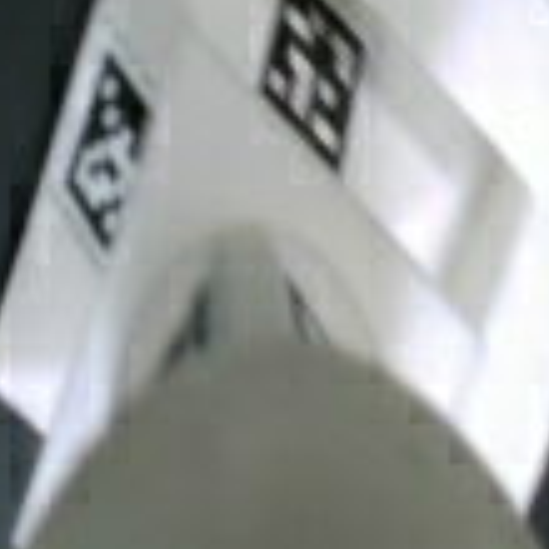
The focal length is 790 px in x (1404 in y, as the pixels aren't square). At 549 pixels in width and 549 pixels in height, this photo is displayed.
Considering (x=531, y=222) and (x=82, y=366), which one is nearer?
(x=82, y=366)

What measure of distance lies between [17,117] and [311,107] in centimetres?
6.8

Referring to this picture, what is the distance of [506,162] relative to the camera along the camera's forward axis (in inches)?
6.67

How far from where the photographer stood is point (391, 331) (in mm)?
126

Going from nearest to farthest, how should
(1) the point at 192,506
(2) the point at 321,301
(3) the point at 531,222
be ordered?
(1) the point at 192,506 → (2) the point at 321,301 → (3) the point at 531,222

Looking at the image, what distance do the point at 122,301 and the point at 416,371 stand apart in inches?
1.86

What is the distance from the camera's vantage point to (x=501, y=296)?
0.536 ft

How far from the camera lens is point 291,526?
0.068m

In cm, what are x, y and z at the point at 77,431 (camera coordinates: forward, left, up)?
(12.5, 3.1, -1.4)

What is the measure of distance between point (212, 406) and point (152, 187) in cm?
4.7

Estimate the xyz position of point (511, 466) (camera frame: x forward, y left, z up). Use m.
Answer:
(0.169, -0.050, -0.023)

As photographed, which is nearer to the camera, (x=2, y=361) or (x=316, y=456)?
(x=316, y=456)

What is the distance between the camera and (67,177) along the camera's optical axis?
0.169 m

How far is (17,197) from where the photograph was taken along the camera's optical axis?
0.181 meters

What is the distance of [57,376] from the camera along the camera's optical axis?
0.173m

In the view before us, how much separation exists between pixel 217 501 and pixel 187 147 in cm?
5.4

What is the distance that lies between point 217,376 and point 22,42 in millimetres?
115

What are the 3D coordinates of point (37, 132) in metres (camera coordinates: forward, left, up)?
(0.179, 0.054, 0.018)

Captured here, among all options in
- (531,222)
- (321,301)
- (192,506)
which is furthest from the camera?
(531,222)

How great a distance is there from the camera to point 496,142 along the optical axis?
158mm

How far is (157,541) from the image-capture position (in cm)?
6.9

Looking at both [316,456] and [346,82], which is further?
[346,82]
